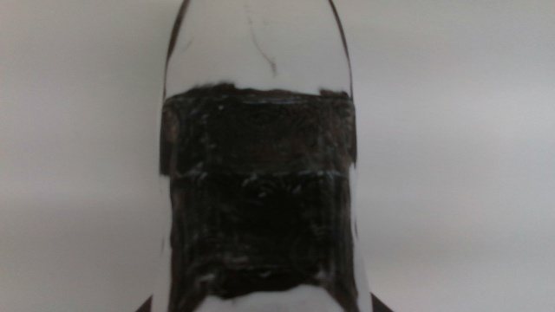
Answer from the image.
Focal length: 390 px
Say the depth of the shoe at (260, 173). about 79 mm
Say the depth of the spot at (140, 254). about 142 mm
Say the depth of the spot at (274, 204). about 78 mm
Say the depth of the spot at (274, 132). about 81 mm
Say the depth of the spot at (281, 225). about 77 mm
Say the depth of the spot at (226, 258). about 75 mm
